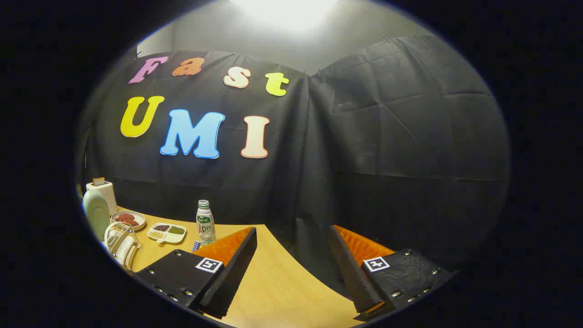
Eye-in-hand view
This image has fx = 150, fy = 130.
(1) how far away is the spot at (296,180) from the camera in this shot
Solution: 94.6 cm
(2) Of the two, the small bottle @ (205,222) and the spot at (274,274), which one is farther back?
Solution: the small bottle @ (205,222)
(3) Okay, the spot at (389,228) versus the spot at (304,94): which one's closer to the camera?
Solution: the spot at (389,228)
